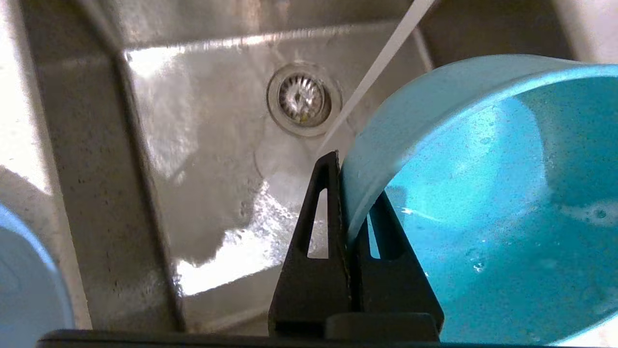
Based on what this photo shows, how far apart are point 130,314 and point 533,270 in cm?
28.4

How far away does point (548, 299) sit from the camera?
142 mm

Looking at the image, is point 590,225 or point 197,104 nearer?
point 590,225

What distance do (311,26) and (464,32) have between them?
8.94 inches

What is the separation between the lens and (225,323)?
386 millimetres

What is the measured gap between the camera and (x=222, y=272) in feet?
1.31

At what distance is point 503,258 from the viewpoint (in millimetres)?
160

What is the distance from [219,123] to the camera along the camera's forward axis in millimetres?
430

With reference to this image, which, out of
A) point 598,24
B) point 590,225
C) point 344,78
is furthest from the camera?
point 344,78

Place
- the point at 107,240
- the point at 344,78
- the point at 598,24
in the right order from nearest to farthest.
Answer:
1. the point at 107,240
2. the point at 598,24
3. the point at 344,78

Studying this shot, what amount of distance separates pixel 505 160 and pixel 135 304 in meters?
0.30

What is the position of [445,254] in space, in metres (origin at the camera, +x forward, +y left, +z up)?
(0.165, -0.071, -0.041)

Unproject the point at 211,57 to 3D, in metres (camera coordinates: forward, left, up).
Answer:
(0.439, 0.140, 0.169)

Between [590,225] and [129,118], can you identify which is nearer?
[590,225]

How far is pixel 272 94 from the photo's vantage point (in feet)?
1.50

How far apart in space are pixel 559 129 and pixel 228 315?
0.38m

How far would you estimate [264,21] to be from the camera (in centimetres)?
43.8

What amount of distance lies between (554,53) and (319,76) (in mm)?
296

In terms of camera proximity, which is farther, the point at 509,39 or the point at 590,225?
the point at 509,39

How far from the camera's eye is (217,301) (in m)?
0.39

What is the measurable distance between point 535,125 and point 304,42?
0.41 m

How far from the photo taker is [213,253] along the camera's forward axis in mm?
400

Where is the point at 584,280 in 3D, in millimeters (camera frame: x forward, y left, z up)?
(136, -121, -45)
